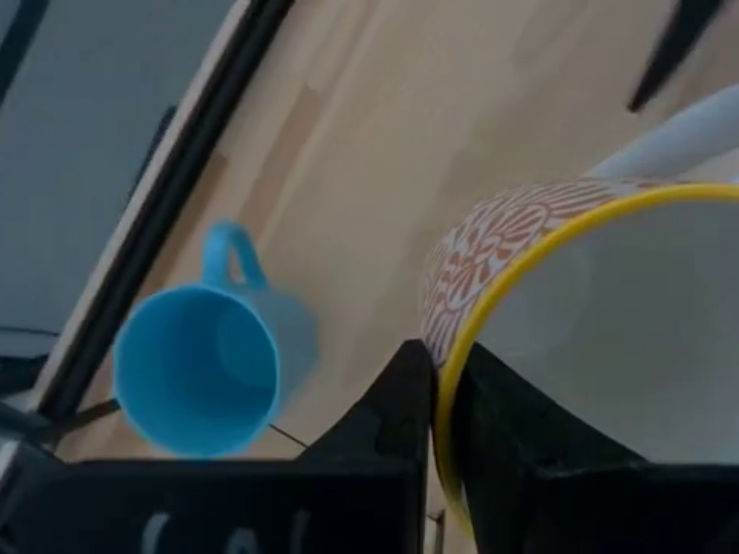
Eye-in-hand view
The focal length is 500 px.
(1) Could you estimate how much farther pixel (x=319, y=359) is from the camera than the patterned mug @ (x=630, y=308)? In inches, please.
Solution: 7in.
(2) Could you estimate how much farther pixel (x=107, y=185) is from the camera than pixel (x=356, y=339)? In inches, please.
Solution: 36in.
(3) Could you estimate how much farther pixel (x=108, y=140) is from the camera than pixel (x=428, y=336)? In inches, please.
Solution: 45in.
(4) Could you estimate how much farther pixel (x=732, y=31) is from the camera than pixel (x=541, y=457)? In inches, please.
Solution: 10in.
